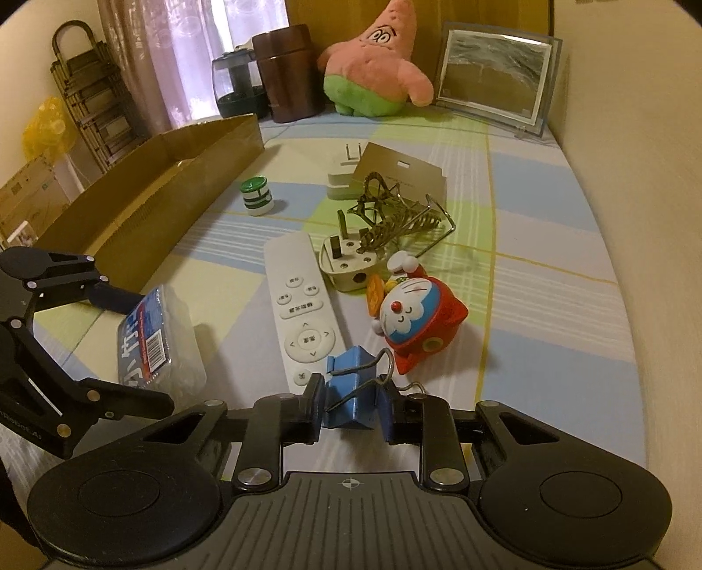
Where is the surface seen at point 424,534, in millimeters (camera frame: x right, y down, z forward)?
(12, 37, 42)

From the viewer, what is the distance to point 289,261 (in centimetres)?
24.1

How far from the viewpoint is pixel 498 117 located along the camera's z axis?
42.4 centimetres

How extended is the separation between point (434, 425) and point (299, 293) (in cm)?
15.8

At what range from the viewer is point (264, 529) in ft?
0.140

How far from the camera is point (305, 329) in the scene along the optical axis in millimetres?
202

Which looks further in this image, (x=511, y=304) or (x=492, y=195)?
(x=492, y=195)

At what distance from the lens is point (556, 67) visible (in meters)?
0.312

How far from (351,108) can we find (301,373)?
50.7cm

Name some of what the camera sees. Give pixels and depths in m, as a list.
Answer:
- Doraemon toy [417,316]: 0.164 m
- blue binder clip [349,394]: 0.133 m
- white plug [347,258]: 0.234 m
- green-capped bottle [257,196]: 0.314 m
- white remote [302,307]: 0.212 m
- open cardboard box [176,188]: 0.302 m

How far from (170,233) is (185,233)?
0.024m

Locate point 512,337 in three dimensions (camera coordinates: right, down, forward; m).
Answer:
(0.106, 0.022, 0.195)

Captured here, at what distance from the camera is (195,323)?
0.781 feet

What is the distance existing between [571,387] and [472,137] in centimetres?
38.7

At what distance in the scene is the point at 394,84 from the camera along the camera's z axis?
43.3 centimetres

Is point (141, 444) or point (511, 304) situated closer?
point (141, 444)

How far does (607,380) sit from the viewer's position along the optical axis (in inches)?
6.28
